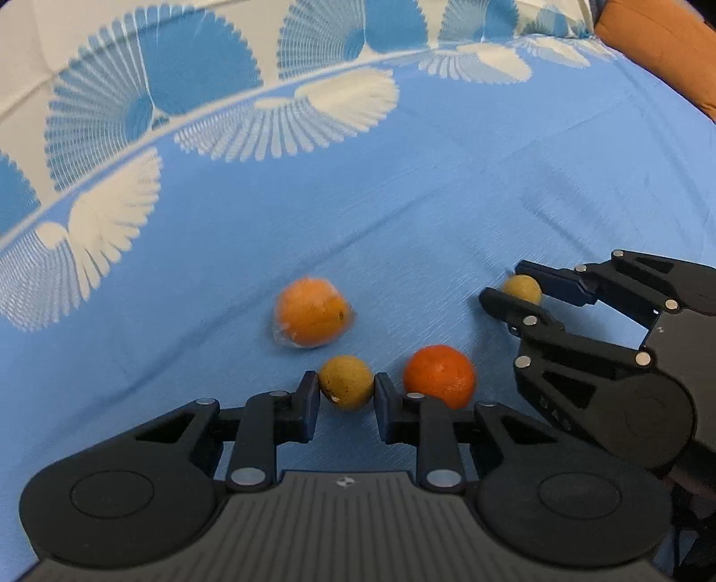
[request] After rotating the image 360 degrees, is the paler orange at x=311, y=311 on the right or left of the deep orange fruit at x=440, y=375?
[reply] Left
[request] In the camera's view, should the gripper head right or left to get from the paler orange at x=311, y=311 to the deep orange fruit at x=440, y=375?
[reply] Right
